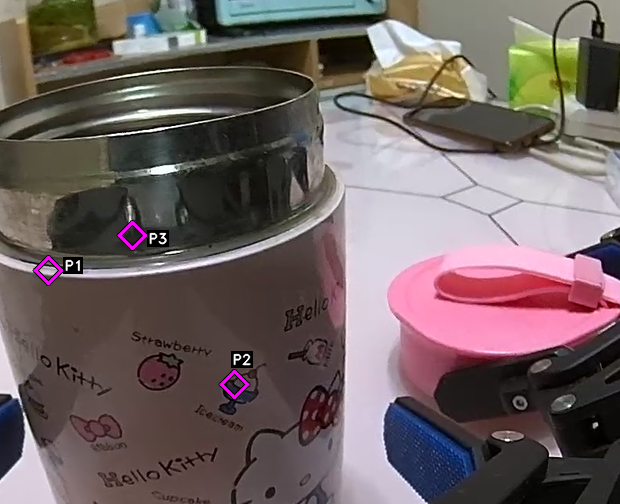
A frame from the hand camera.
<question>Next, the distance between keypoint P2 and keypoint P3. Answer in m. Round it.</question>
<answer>approx. 0.03 meters</answer>
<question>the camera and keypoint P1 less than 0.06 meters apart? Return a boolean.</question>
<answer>false</answer>
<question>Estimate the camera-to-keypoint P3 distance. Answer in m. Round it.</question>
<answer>approx. 0.10 meters</answer>
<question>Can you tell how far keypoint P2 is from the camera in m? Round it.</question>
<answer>approx. 0.11 meters</answer>
